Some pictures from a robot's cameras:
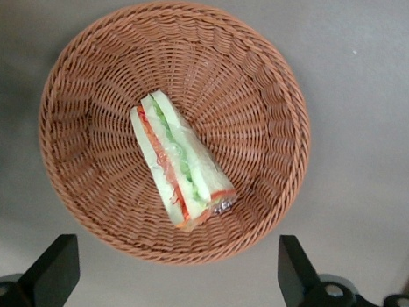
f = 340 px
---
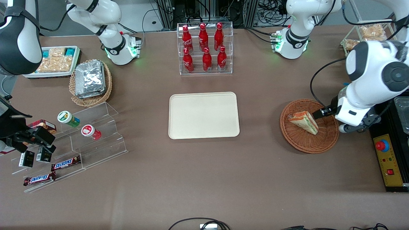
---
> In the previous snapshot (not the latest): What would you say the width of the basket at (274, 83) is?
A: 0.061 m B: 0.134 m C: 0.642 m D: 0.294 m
D
